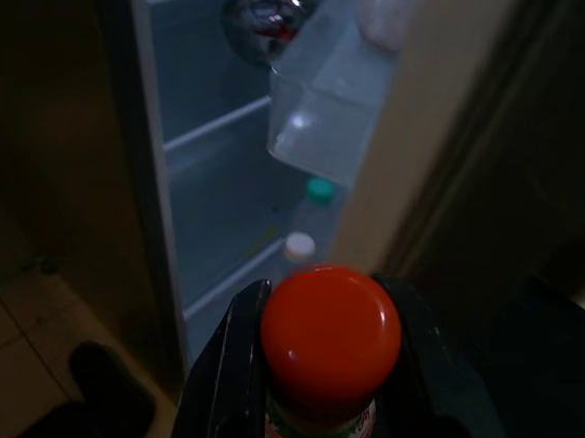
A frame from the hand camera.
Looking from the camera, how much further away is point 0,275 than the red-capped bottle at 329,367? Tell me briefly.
Compared with the red-capped bottle at 329,367, point 0,275 is farther from the lens by 85.0 cm.
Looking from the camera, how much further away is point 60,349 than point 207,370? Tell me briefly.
Compared with point 207,370, point 60,349 is farther from the lens by 78.4 cm.
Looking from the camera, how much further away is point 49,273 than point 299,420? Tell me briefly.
Compared with point 299,420, point 49,273 is farther from the lens by 87.6 cm.
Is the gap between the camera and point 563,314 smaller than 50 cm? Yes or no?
No
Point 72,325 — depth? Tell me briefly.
From the lens, point 72,325 is about 89.7 cm away.
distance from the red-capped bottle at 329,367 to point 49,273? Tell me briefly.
Measured in 3D, the distance from the red-capped bottle at 329,367 to point 49,273 is 106.0 cm.
